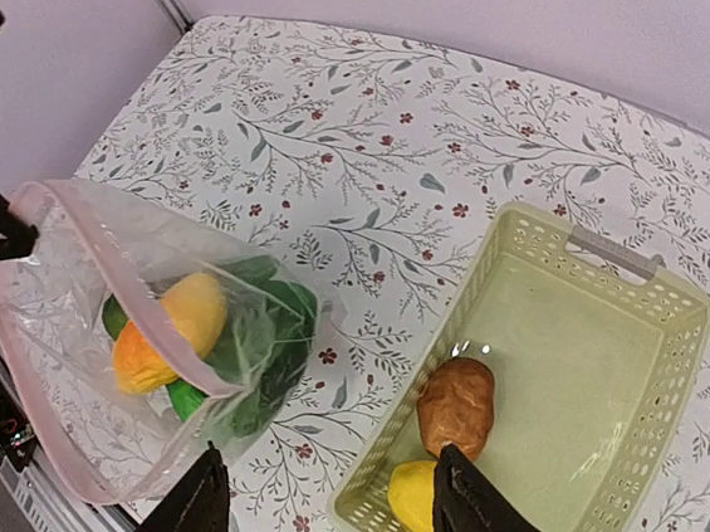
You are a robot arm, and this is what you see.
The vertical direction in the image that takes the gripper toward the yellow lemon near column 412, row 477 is down.
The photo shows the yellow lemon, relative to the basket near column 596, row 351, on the left.
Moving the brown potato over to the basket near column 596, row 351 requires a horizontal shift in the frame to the right.
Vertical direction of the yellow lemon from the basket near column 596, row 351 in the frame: down
